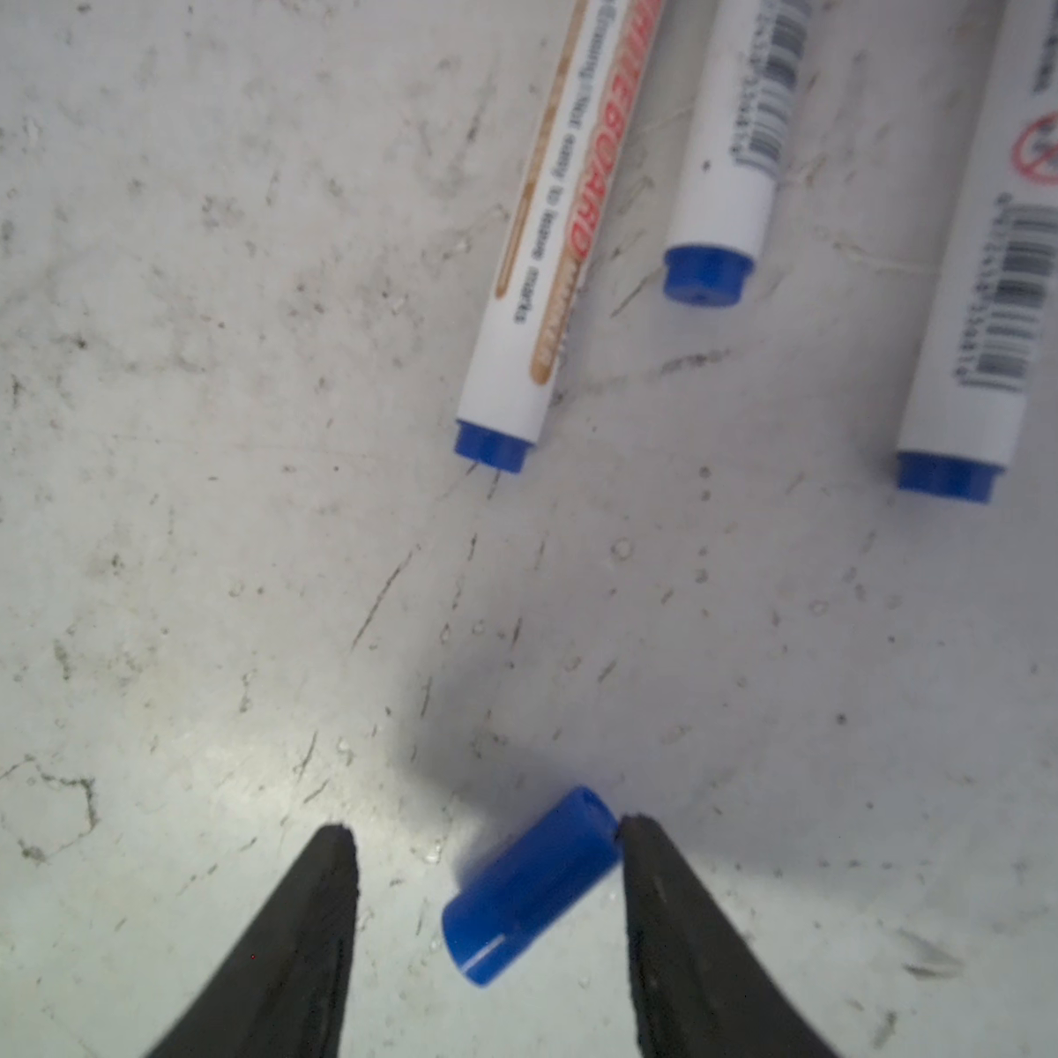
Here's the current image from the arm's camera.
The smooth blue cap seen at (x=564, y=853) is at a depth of 10 cm.
